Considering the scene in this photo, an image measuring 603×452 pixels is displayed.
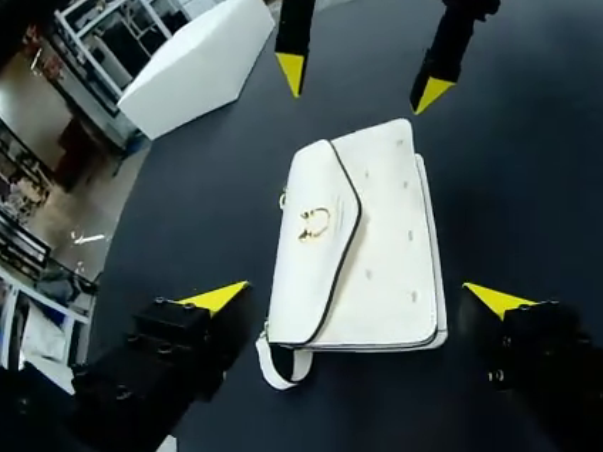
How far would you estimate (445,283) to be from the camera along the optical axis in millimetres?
234

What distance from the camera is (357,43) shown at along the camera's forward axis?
0.482 metres

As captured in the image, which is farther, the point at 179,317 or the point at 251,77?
the point at 251,77

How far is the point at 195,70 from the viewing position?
0.515 meters

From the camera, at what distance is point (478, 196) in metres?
0.251

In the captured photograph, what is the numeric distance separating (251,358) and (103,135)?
12.188 ft

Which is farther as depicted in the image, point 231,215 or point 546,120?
point 231,215

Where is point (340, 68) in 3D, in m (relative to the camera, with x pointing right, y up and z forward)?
(0.060, 0.266, 0.460)

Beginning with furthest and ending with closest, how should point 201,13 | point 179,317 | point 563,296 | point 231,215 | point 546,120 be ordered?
point 201,13 > point 231,215 > point 546,120 > point 563,296 > point 179,317

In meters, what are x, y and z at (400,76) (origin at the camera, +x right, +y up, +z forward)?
(0.140, 0.218, 0.382)

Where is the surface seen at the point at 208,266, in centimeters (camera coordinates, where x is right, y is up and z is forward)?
(-12.3, -5.5, 38.1)

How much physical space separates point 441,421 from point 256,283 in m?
0.232

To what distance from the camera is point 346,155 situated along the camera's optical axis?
0.908ft

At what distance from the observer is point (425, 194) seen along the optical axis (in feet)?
0.791

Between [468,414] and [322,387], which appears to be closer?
[468,414]

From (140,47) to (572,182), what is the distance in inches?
160.91

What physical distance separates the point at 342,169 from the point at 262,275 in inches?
5.88

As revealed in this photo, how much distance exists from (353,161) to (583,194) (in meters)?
0.233

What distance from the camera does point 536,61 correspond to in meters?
0.274

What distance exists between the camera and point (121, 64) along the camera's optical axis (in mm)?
2670

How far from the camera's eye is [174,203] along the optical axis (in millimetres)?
496

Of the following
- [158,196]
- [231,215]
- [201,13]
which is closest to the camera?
[231,215]

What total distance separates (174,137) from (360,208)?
22.38 inches
